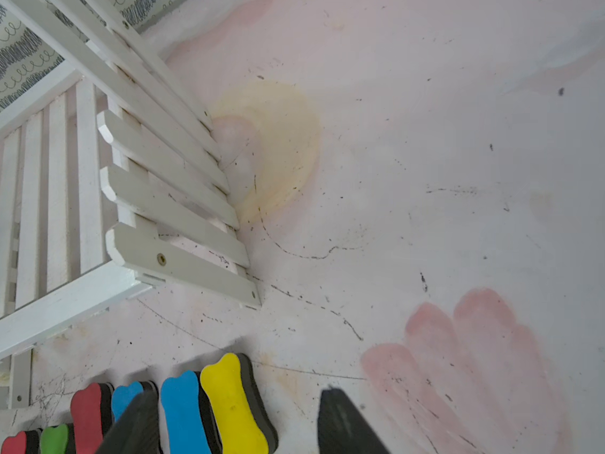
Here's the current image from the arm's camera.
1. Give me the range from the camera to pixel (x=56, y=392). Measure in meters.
0.345 m
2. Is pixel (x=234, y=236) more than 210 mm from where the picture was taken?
yes
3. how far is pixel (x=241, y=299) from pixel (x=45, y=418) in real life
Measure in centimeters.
26.8 cm
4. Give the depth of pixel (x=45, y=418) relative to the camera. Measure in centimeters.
34.1 cm
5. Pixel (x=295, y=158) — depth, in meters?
0.338 m
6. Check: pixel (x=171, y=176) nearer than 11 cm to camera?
no
